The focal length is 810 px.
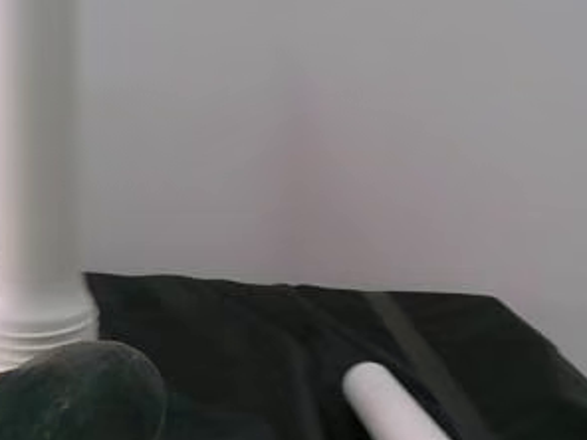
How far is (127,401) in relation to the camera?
0.286ft

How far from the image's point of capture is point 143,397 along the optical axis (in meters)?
0.09

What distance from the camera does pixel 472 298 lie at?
2.020 feet

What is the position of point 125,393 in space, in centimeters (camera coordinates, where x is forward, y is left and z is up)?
(8.7, 1.8, -1.9)

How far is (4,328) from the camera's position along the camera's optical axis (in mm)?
317

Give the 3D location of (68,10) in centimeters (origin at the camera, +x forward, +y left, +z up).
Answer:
(32.0, 8.6, 8.0)

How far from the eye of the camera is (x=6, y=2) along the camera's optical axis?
308 mm

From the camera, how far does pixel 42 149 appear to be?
32.1 centimetres

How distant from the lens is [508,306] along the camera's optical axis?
63.4 centimetres

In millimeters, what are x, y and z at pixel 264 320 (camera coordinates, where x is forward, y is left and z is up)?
(556, 20, -70)

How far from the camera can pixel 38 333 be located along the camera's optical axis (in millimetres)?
316

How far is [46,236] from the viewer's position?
1.065ft
